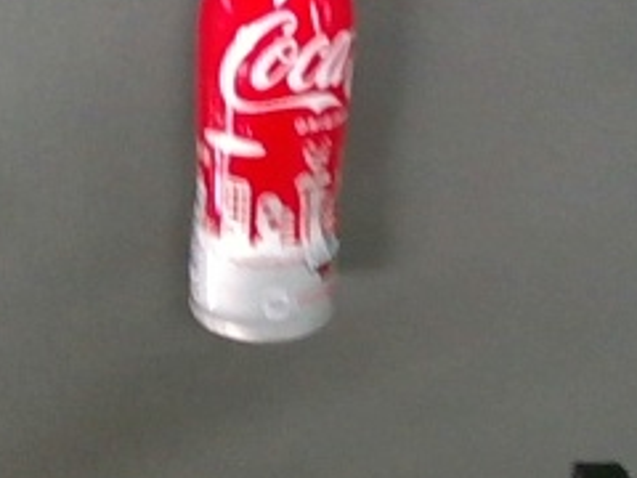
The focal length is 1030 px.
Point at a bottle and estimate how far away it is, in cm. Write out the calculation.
Position in the image: (272, 83)
Edge pixels: (197, 53), (350, 60)
Size in the image = √((350 - 197)² + (60 - 53)²) = 153 px
Actual size ≈ 4.9 cm
Depth = focal length × actual size / size in the image = 1030 × 4.9 / 153 = 33.0 cm
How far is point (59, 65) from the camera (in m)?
0.37
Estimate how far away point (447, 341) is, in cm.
40.6
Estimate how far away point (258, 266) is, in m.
0.34
